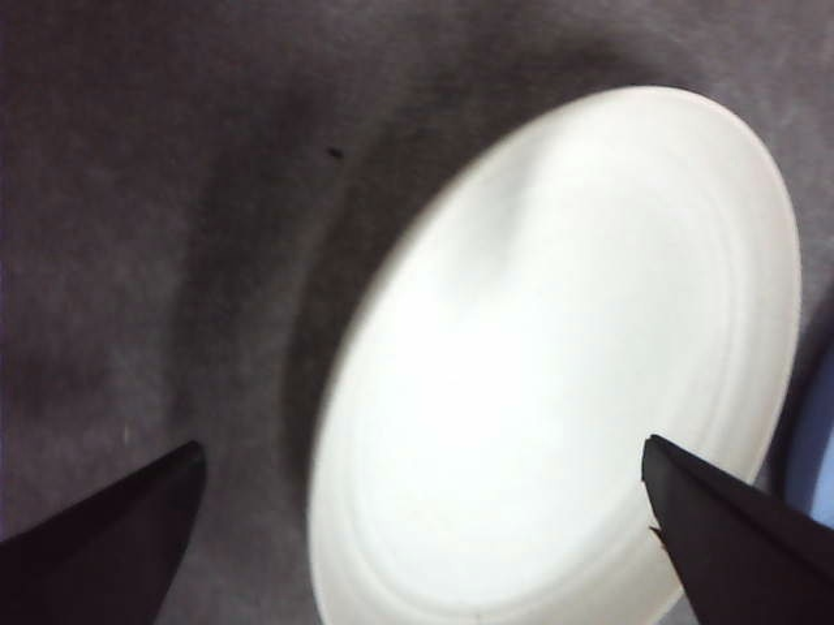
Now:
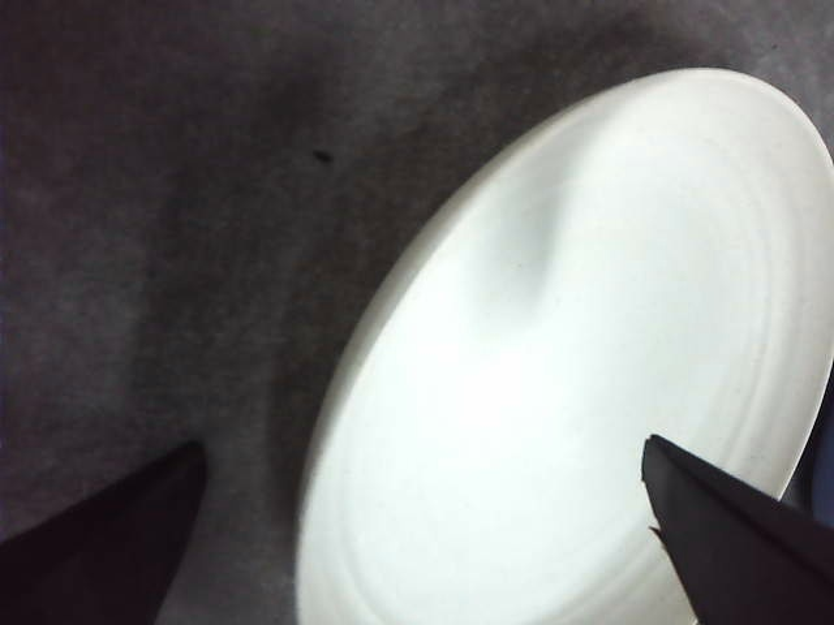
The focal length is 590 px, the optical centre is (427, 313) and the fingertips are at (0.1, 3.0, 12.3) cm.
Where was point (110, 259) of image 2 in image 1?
[158, 232]
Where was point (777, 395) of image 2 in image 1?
[743, 391]
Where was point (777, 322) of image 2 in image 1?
[740, 322]
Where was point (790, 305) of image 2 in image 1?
[752, 306]
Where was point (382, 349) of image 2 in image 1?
[373, 339]
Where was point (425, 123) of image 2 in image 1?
[422, 128]
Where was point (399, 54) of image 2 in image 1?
[400, 70]
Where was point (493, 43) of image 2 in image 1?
[479, 63]
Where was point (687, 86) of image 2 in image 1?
[640, 102]
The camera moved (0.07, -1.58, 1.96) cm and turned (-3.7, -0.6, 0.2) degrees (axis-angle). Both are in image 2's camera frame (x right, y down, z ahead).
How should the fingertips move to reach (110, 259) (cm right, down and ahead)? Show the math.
In image 1: (158, 232)
Lens distortion: small
With the camera's turn undone = (158, 232) rotated by (3.7, 0.6, -0.2) degrees = (162, 194)
Shift in y = 194 − 259 = -65 px
Pixels from centre = 194 − 313 = -119 px
Depth = (focal length × move down − pixels from centre × move ahead) ÷ shift = (590 × (-1.58) − (-119) × 1.96) ÷ (-65) = (-932.2 − (-233.24)) ÷ (-65) = -698.96 ÷ (-65) = 10.8 cm
Right of the camera = (x − centre x) × depth ÷ focal length = (110 − 427) × 10.8 ÷ 590 = -5.8 cm
Down from the camera = (y − centre y) × depth ÷ focal length = (259 − 313) × 10.8 ÷ 590 = -1.0 cm
Offset = (right, down, depth) − fingertips = (-5.8, -1.0, 10.8) − (0.1, 3.0, 12.3) = (-5.9, -4.0, -1.5) cm
Between the fingers? no
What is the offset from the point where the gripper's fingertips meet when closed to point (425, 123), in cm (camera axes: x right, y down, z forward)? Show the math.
In image 1: (422, 128)
Lens distortion: small
With the camera's turn undone = (422, 128) rotated by (3.7, 0.6, -0.2) degrees = (427, 85)
Shift in y = 85 − 123 = -38 px
Pixels from centre = 85 − 313 = -228 px
Depth = (focal length × move down − pixels from centre × move ahead) ÷ shift = (590 × (-1.58) − (-228) × 1.96) ÷ (-38) = (-932.2 − (-446.88)) ÷ (-38) = -485.32 ÷ (-38) = 12.8 cm
Right of the camera = (x − centre x) × depth ÷ focal length = (425 − 427) × 12.8 ÷ 590 = 0.0 cm
Down from the camera = (y − centre y) × depth ÷ focal length = (123 − 313) × 12.8 ÷ 590 = -4.1 cm
Offset = (right, down, depth) − fingertips = (0.0, -4.1, 12.8) − (0.1, 3.0, 12.3) = (-0.1, -7.1, 0.5) cm
Between the fingers? no
